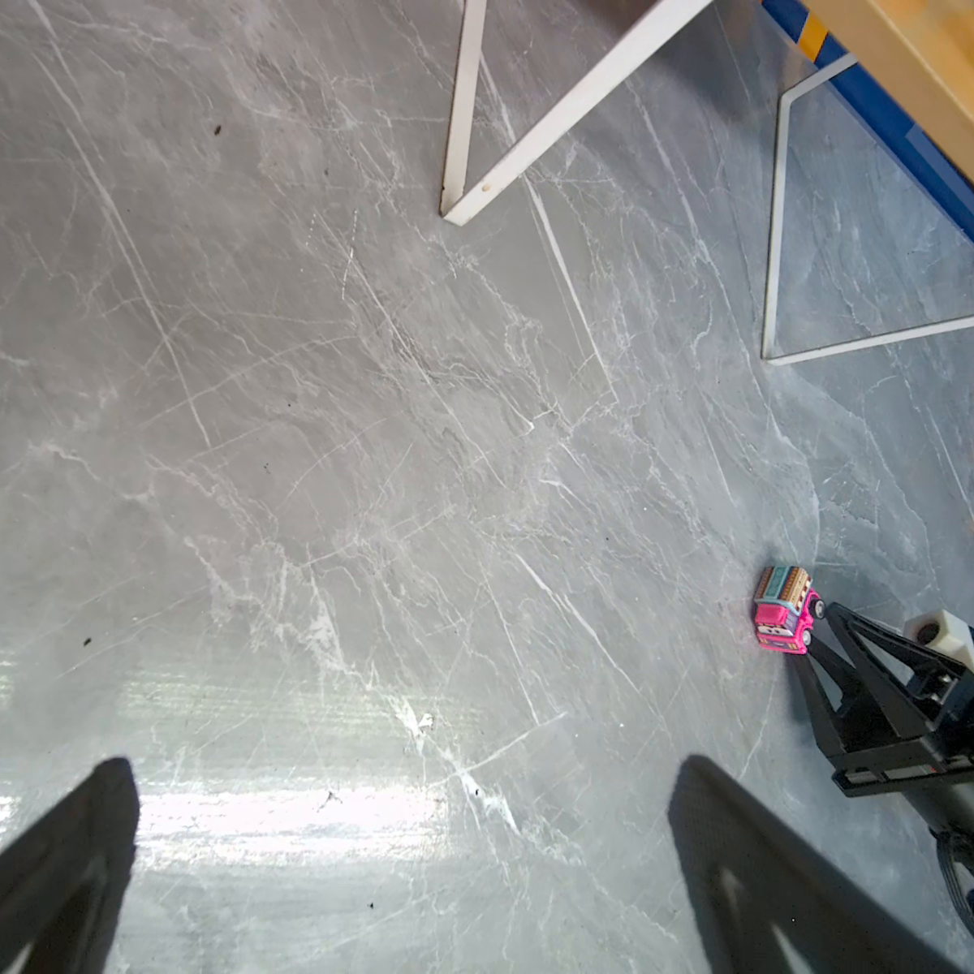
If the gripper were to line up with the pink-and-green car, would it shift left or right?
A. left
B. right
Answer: B
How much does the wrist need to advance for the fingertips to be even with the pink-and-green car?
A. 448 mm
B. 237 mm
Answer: B
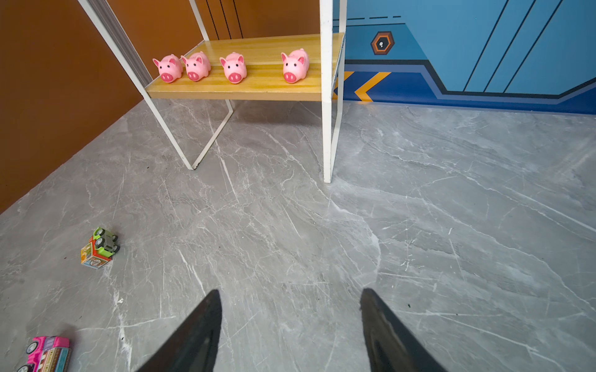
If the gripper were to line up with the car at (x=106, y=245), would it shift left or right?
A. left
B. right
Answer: A
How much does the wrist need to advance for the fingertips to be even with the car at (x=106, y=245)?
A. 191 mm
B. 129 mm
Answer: A
